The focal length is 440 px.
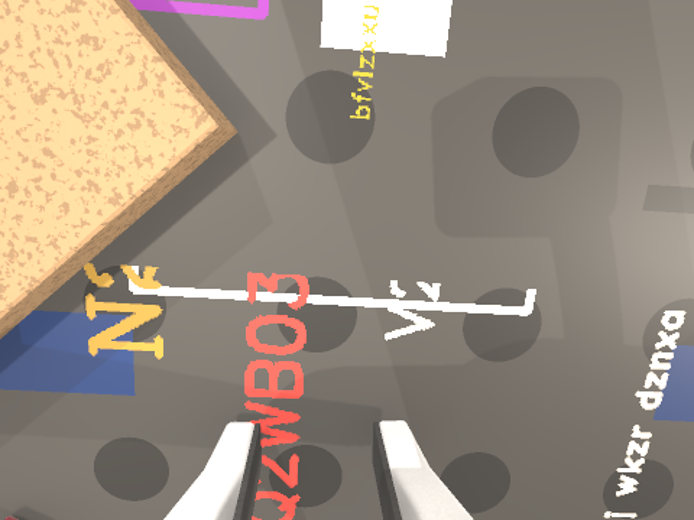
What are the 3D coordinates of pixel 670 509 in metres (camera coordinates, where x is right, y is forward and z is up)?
(0.100, 0.143, -0.077)

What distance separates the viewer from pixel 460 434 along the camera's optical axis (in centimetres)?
13.1

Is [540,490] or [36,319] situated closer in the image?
[36,319]

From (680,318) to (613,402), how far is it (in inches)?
1.16

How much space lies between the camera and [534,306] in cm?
12.3

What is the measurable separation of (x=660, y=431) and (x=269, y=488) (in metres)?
0.117

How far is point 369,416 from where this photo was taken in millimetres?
127

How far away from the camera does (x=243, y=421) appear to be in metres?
0.124

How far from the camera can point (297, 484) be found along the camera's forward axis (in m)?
0.131

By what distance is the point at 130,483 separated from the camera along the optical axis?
4.97 inches

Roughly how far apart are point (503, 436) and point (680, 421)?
5.2cm

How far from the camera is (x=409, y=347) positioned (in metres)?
0.123

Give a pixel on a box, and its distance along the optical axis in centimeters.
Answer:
(2,169), 8.1 centimeters

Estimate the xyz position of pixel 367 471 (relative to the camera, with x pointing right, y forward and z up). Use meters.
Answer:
(0.006, 0.131, -0.063)

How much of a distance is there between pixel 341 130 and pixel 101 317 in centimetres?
8.0

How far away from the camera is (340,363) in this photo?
4.82 inches
